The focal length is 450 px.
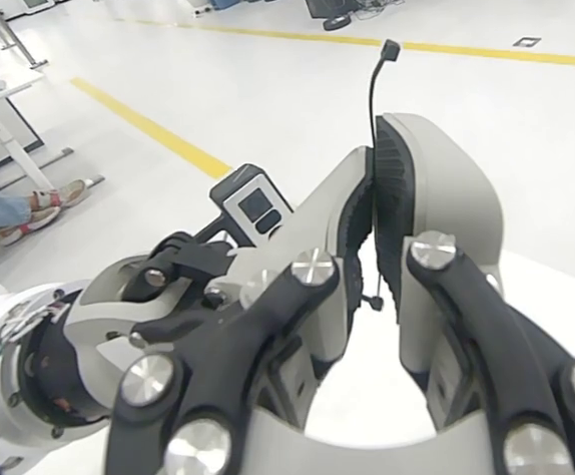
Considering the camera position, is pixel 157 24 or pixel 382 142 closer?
pixel 382 142

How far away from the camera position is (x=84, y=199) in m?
2.652

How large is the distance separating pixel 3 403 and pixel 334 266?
20.3 centimetres

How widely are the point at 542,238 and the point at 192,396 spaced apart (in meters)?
1.446

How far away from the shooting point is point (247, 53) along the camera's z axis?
3638 mm

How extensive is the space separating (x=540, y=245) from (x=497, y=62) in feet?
4.296

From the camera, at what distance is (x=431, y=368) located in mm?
94

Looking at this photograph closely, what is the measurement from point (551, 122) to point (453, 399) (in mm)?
1919

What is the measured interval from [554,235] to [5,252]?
2471 mm

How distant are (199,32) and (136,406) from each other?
5194 mm

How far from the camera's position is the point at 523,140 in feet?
5.292

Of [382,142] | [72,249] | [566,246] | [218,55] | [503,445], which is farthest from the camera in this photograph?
[218,55]

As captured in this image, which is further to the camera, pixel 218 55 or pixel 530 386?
pixel 218 55

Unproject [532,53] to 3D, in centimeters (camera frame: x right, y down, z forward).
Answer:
(129.8, -96.5, 203.0)

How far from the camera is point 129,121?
335.4 cm

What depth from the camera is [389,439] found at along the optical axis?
1.339ft

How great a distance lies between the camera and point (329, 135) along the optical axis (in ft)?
7.173

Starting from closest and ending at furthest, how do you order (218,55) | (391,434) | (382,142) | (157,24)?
1. (382,142)
2. (391,434)
3. (218,55)
4. (157,24)

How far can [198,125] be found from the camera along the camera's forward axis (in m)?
2.873

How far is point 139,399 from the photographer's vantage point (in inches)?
3.11

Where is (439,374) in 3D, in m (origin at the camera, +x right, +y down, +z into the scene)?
(0.031, 0.026, 0.091)

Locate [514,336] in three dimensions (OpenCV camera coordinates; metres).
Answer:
(0.039, 0.016, 0.074)
